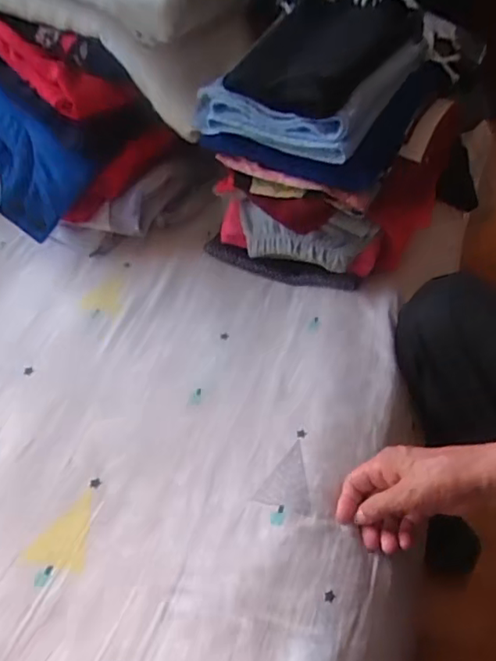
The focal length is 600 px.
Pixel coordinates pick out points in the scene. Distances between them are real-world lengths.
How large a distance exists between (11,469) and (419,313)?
44.2 cm

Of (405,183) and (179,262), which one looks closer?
(405,183)

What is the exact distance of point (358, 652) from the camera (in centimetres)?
46.3

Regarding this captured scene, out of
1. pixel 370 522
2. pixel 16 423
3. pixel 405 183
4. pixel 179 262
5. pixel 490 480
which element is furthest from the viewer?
pixel 179 262

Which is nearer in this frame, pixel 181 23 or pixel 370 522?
pixel 370 522

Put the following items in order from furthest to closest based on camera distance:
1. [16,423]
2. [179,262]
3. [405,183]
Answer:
[179,262]
[405,183]
[16,423]

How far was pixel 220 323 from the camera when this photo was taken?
70.8 cm

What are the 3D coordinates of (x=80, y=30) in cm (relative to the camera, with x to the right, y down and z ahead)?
(-19.3, -34.5, 74.7)

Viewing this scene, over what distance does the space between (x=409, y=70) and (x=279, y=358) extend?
36.0 cm

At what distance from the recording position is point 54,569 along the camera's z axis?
19.76 inches

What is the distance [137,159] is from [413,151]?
1.079ft

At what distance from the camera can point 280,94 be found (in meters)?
0.646

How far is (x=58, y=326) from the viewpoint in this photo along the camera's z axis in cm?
69.8

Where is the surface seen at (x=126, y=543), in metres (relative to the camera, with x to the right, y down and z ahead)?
(-0.109, 0.191, 0.521)

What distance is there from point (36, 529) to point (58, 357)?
202 mm

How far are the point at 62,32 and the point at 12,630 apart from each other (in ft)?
2.188

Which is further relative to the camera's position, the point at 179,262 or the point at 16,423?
the point at 179,262

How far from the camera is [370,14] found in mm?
749

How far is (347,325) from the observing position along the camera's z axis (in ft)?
2.323

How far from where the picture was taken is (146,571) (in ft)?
1.645

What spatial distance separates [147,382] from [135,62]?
37.1 cm

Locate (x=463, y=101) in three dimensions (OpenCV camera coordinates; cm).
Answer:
(27.3, -28.6, 78.6)

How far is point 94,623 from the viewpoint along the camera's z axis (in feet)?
1.545
